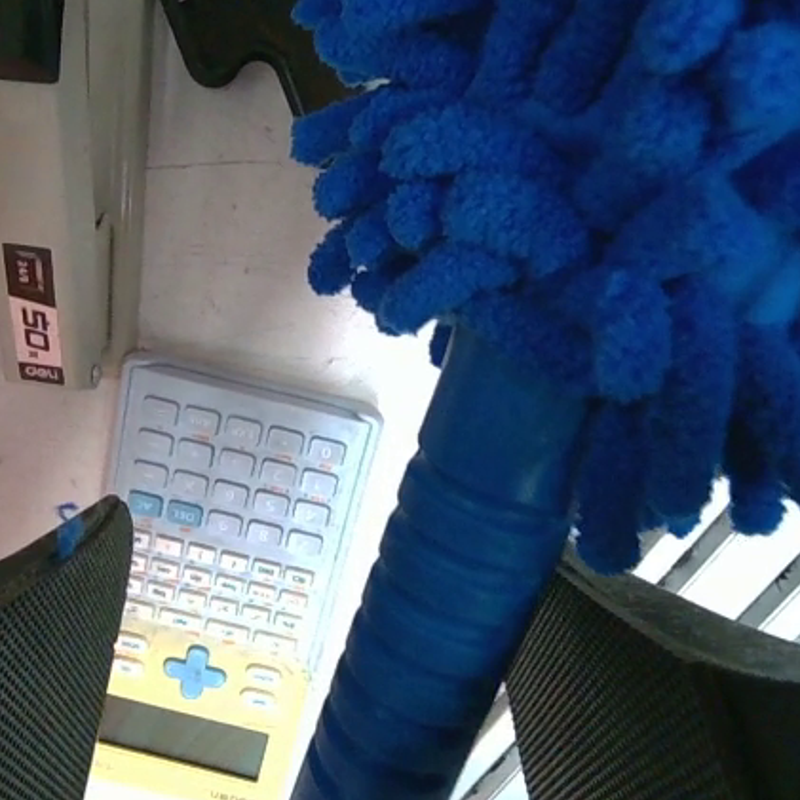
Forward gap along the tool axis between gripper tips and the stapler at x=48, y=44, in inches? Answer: 3.5 inches
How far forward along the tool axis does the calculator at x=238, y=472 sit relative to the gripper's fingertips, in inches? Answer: 2.1 inches
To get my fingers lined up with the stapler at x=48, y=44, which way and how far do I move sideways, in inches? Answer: left: 2.2 inches
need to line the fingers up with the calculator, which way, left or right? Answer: left
